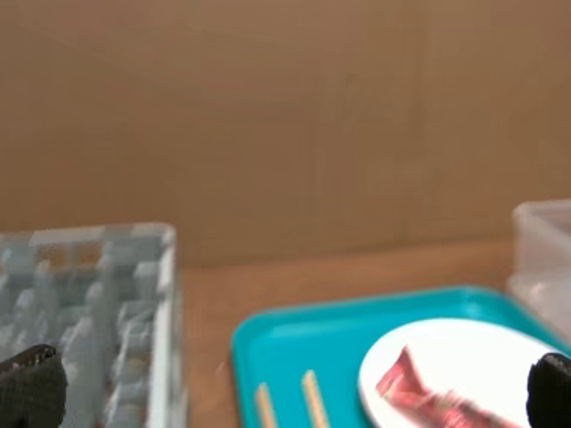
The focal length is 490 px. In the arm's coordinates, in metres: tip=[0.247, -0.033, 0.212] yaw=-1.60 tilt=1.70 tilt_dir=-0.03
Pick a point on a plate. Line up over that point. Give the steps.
Plate: at (472, 356)
Where the gripper would land: below the image
Gap right in the image ≈ 0.162 m
Gap up in the image ≈ 0.300 m
Image right, in the arm's axes = (cos(yaw), sin(yaw)) = (cos(-1.60), sin(-1.60)) = (-0.029, -1.000)
Image up, in the arm's axes = (-sin(yaw), cos(yaw)) = (1.000, -0.029)
Move = gap right · image right + gap up · image up = 0.162 · (-0.029, -1.000) + 0.300 · (1.000, -0.029) = (0.295, -0.171) m
Target = tip + move = (0.247, -0.033) + (0.295, -0.171) = (0.542, -0.204) m
Distance to move = √(0.295² + (-0.171)²) = 0.341 m
Lined up already (within 0.02 m)? 0.341 ≥ 0.02, so no
